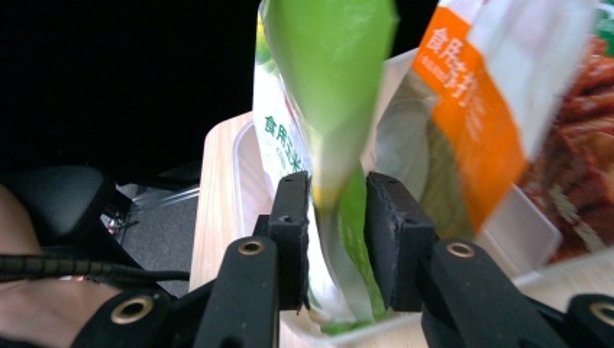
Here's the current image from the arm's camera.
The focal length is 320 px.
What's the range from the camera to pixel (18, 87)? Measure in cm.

85.9 centimetres

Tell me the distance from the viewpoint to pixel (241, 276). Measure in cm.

6.1 centimetres

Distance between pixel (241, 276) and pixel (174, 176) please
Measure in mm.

1316 millimetres

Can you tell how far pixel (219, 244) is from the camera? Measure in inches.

11.2 inches

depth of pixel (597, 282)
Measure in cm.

18.2 centimetres

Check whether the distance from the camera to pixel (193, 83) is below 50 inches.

Yes

